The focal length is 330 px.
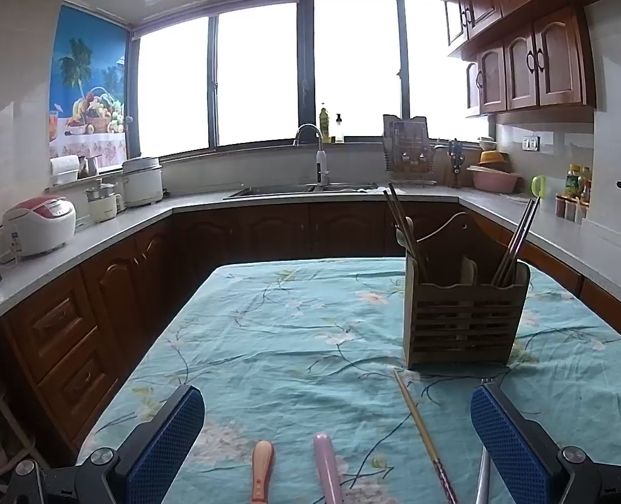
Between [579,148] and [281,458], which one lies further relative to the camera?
[579,148]

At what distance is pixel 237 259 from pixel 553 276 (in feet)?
4.57

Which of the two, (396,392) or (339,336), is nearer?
(396,392)

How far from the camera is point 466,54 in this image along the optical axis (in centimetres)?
168.0

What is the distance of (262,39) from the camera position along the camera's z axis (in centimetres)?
199.7

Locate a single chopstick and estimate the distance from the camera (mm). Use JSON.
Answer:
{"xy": [431, 452], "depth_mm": 252}

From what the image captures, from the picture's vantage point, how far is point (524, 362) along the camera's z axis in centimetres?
36.3

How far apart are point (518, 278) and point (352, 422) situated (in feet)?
0.88

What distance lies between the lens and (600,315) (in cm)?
51.4

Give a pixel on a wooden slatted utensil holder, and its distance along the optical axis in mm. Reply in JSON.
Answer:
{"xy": [463, 323], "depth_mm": 361}

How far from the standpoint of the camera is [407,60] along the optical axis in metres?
2.00

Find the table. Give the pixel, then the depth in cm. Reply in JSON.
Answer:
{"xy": [291, 333], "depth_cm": 48.6}

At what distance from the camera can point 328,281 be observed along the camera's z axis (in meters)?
0.67

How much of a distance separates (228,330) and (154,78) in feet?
7.88

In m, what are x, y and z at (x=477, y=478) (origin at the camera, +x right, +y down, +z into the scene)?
(0.147, 0.198, 0.213)

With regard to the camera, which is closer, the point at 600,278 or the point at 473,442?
the point at 473,442

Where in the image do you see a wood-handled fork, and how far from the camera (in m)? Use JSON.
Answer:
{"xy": [260, 497], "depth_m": 0.217}

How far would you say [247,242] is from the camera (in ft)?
5.34

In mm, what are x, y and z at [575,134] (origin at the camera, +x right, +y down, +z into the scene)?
(1314, -660, 1198)

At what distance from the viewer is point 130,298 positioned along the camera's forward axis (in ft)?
3.98

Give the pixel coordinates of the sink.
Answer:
(301, 188)

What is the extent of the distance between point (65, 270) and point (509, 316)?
115.6 centimetres
